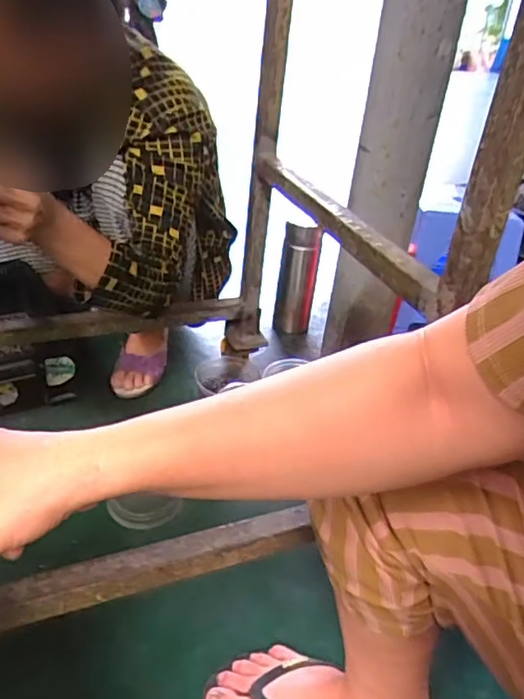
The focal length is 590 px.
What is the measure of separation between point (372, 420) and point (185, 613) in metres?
0.491

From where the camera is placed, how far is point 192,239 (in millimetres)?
1020

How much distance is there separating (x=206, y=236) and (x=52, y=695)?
0.714 metres

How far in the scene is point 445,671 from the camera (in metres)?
0.677

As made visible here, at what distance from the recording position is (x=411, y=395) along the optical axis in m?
0.319

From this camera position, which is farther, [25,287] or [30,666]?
[25,287]

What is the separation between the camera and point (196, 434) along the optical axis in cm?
31.9

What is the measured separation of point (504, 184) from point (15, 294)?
0.964 metres

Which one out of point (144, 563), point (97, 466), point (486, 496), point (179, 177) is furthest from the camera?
point (179, 177)

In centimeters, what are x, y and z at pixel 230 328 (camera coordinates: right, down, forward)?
(-5.8, -3.9, 107.6)

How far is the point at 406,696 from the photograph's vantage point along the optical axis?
0.515 metres

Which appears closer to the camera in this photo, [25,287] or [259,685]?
[259,685]

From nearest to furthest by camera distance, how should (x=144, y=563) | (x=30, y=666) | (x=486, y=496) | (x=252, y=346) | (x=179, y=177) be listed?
(x=486, y=496), (x=144, y=563), (x=30, y=666), (x=179, y=177), (x=252, y=346)

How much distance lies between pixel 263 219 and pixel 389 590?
2.111 ft

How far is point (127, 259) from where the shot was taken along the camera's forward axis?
2.390 feet

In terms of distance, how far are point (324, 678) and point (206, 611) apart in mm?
170

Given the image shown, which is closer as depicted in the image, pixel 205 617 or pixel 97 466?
pixel 97 466

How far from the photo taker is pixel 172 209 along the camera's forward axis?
812 millimetres

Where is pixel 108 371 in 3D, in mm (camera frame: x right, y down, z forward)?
(-269, 39, 1041)

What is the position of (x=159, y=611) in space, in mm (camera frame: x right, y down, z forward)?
(-120, 309, 700)

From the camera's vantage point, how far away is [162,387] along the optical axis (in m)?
1.107

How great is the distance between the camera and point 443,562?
0.396m

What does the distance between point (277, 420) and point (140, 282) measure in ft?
1.585
